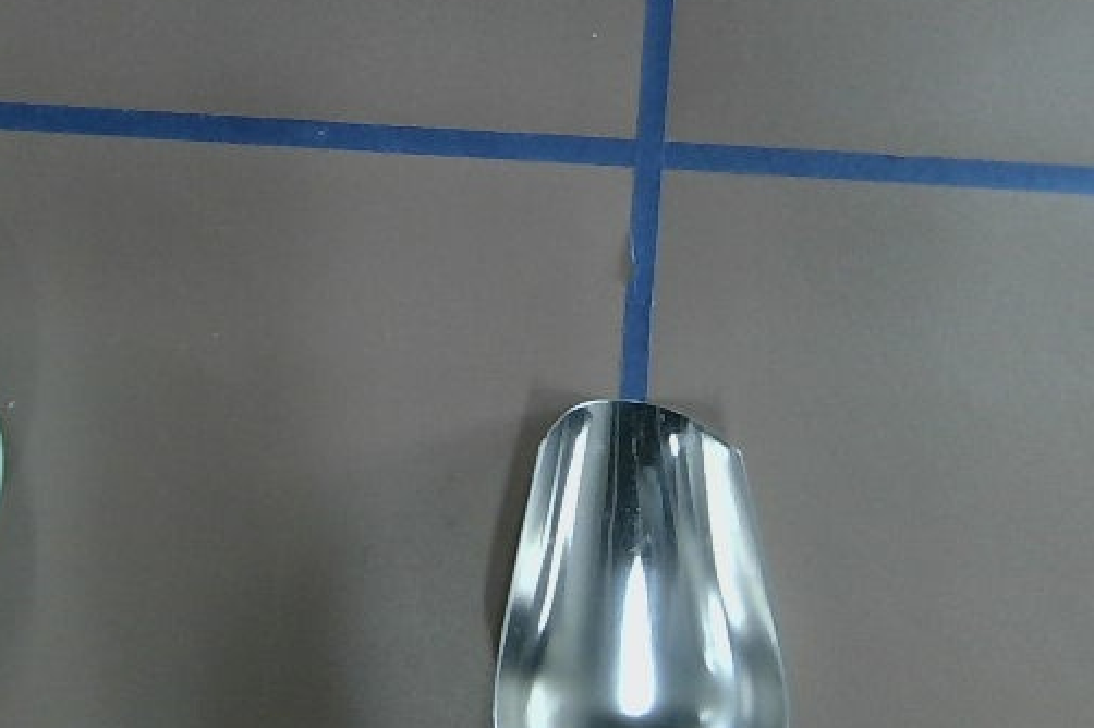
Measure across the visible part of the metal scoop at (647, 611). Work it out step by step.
Actual span ~ 9.1 cm
Endpoints: (504, 611), (770, 611)
Span in pixels = 770 - 504 = 266 px
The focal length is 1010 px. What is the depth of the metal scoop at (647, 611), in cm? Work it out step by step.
Depth = focal length * actual span / span in pixels = 1010 * 9.1 / 266 = 34.6 cm
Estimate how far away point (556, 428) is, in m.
0.35
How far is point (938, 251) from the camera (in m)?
0.36
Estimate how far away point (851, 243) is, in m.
0.36
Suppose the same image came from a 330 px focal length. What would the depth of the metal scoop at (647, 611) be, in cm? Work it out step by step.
Depth = focal length * actual span / span in pixels = 330 * 9.1 / 266 = 11.3 cm
